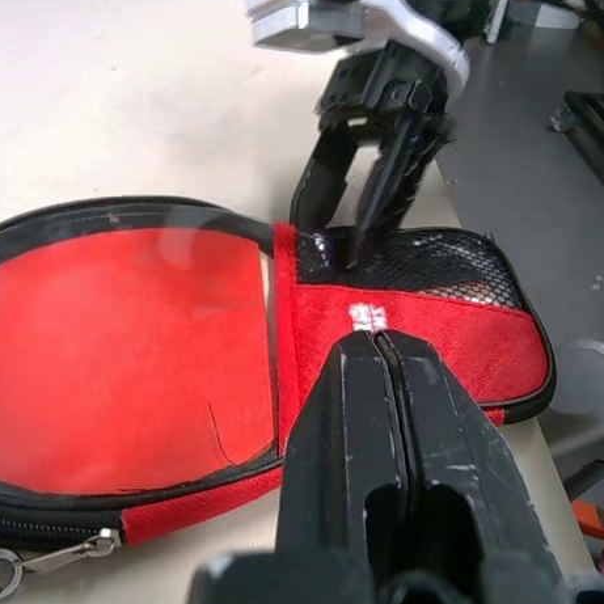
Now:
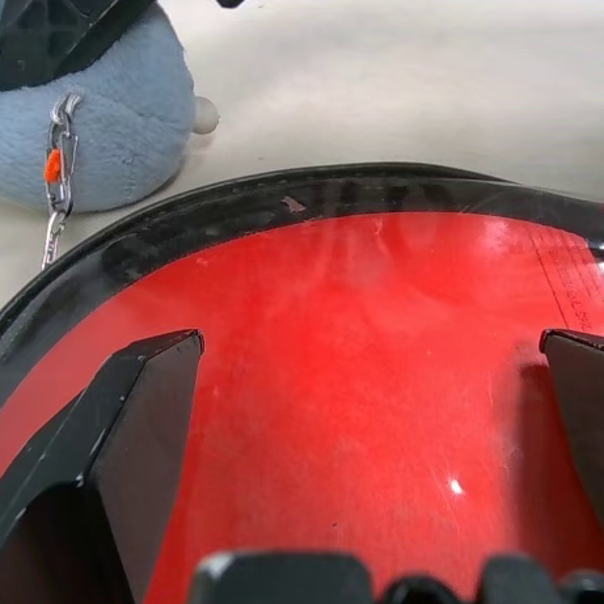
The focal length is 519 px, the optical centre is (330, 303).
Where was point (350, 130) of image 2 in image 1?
[162, 169]
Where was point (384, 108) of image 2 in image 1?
[187, 156]
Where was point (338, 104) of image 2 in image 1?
[157, 151]
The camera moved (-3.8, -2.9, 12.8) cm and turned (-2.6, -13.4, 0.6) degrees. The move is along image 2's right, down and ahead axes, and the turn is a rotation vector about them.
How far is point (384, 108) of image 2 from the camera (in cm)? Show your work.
In image 1: (187, 156)
Lens distortion: small
Without the rotation = (187, 156) rotated by (2.6, 13.4, -0.6) degrees = (309, 137)
Disparity in x = 309 - 384 = -75 px
Pixels from centre = 309 - 330 = -21 px
Depth = (focal length * move right - pixels from centre * move ahead) / disparity = (519 * (-3.8) - (-21) * 12.8) / (-75) = (-1972.2 - (-268.8)) / (-75) = -1703.4 / (-75) = 22.7 cm
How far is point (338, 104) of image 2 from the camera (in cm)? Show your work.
In image 1: (157, 151)
Lens distortion: small
Without the rotation = (157, 151) rotated by (2.6, 13.4, -0.6) degrees = (281, 134)
Disparity in x = 281 - 338 = -57 px
Pixels from centre = 281 - 330 = -49 px
Depth = (focal length * move right - pixels from centre * move ahead) / disparity = (519 * (-3.8) - (-49) * 12.8) / (-57) = (-1972.2 - (-627.2)) / (-57) = -1345 / (-57) = 23.6 cm
